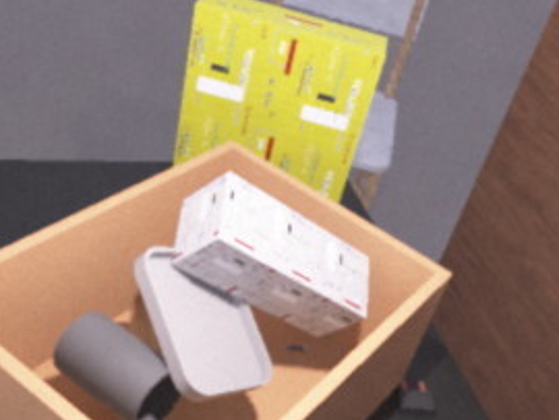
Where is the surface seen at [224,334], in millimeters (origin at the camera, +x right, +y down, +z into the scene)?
(-53, 120, 727)

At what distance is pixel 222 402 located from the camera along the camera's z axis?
79.9 centimetres

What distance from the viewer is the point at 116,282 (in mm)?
831

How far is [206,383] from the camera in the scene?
671 mm

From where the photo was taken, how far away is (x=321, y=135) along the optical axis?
965mm

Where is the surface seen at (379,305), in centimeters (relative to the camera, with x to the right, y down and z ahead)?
(11.1, 10.7, 84.3)

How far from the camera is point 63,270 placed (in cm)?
74.1

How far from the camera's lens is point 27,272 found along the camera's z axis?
70.0 centimetres

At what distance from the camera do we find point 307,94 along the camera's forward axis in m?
0.938

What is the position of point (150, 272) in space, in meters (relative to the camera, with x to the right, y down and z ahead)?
(-0.114, 0.056, 0.676)

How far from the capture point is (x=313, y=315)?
77.6cm

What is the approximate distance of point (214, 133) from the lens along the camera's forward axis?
0.988 metres
